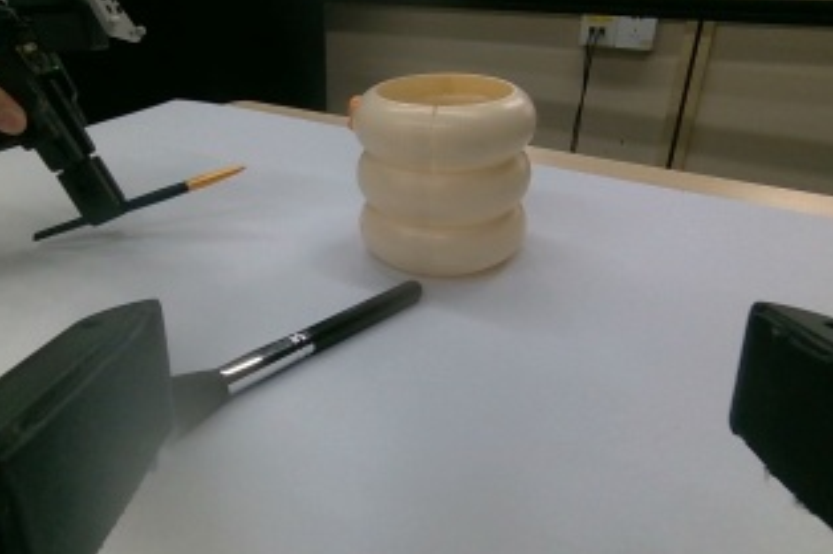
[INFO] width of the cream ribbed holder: 9.5 centimetres.
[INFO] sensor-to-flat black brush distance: 27.2 centimetres.
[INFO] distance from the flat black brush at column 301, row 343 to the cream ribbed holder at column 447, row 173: 11.4 centimetres.
